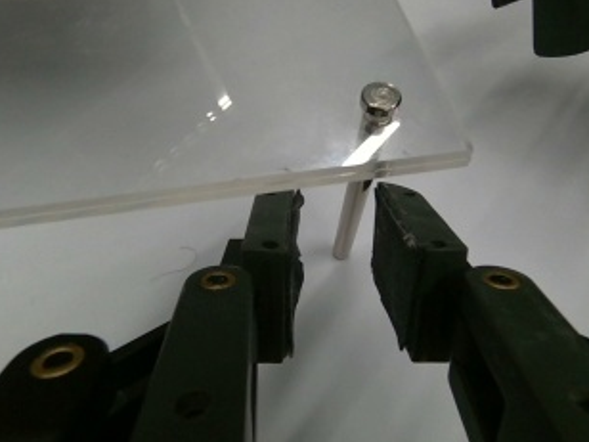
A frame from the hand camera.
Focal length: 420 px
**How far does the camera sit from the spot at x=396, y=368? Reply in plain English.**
122 mm from the camera.

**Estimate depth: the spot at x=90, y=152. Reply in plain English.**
Around 145 mm.

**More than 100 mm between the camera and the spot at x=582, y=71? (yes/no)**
yes

